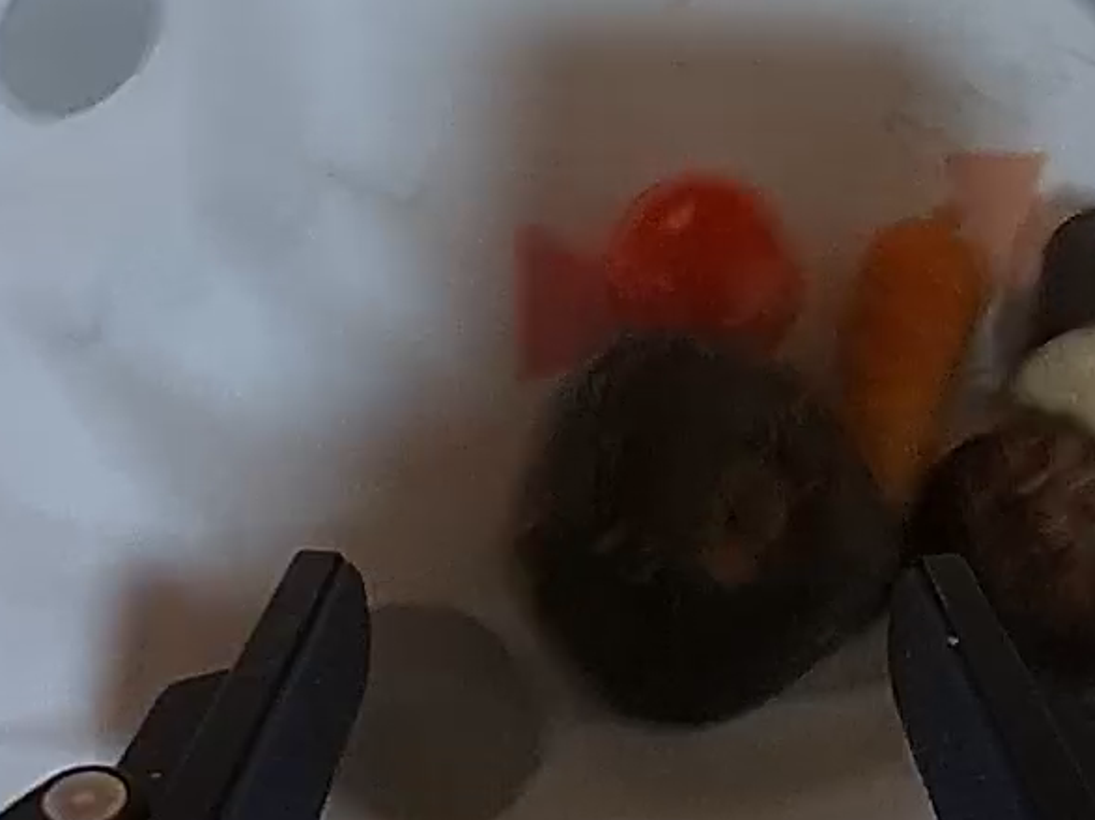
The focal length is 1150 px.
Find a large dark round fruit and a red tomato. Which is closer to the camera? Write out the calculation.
Large dark round fruit: at (701, 516), depth ≈ 12.8 cm
Red tomato: at (701, 254), depth ≈ 15.2 cm
Compare the depths: 12.8 < 15.2
Answer: large dark round fruit
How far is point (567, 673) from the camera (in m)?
0.138
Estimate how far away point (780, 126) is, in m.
0.195
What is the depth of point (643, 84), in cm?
19.2
